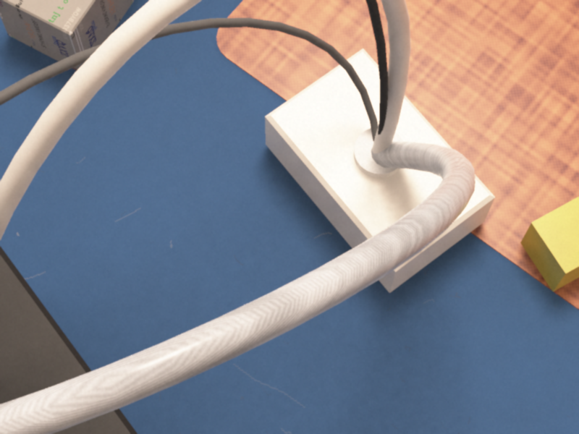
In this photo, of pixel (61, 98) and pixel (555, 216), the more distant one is pixel (555, 216).
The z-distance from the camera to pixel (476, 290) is 56.9 centimeters.
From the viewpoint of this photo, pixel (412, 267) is 55.4 centimeters away.
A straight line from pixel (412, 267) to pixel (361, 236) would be 2.8 centimeters long.
